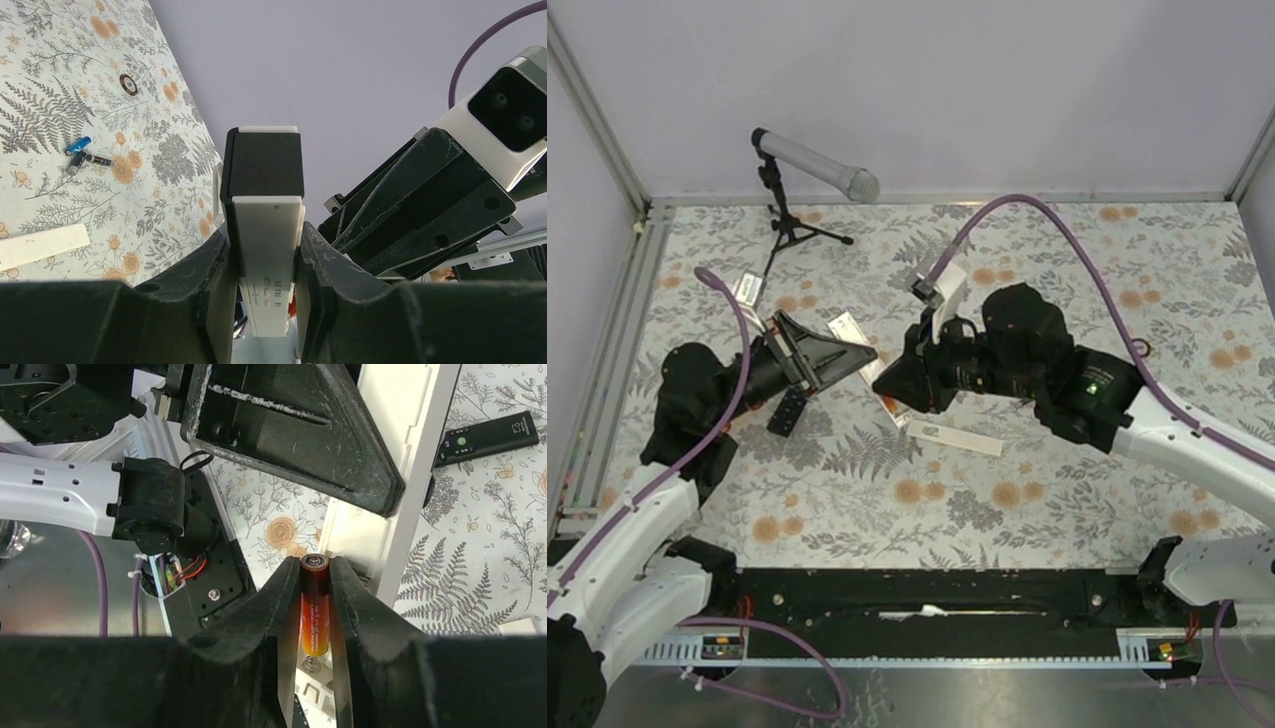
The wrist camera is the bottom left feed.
[request] how much do we shift the wrist sideways to center the fingers on the long white plastic remote control at 414,396
(Unit: mm) Digits only. Count left as positive.
[reply] -32
[request] How far must I push the gripper forward so the fingertips line up with the long white plastic remote control at 414,396 in mm? Digits only.
[reply] 33
